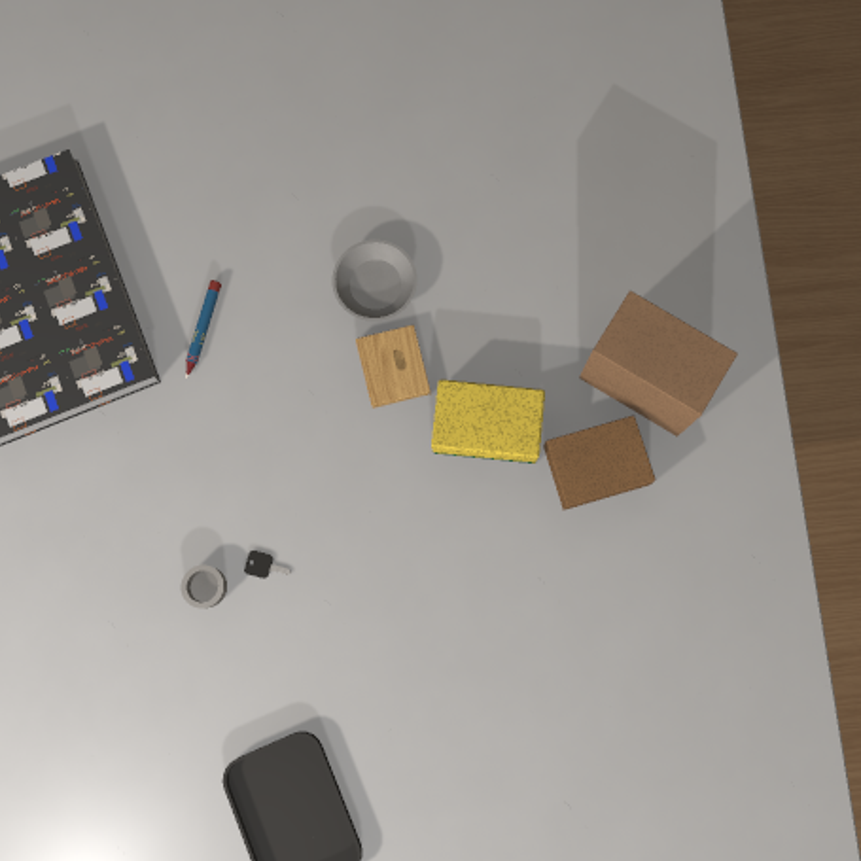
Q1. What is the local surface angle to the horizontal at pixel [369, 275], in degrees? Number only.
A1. 0

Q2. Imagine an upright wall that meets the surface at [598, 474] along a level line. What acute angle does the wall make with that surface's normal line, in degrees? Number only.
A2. 0

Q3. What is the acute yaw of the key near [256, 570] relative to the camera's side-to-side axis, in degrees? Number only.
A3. 15

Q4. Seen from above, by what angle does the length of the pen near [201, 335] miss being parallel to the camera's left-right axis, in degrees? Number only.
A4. 75

